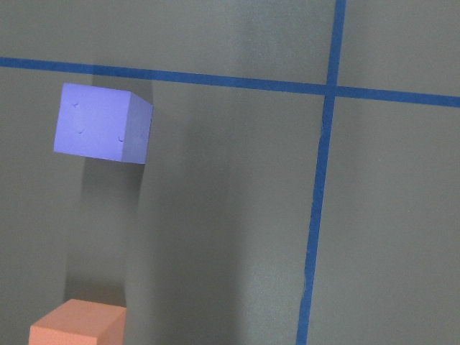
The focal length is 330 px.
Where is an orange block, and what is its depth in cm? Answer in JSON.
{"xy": [79, 323], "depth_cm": 29.1}
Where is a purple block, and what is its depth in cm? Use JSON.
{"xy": [104, 122], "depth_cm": 27.7}
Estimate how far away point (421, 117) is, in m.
0.319
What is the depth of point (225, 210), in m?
0.333
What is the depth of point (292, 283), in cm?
32.8
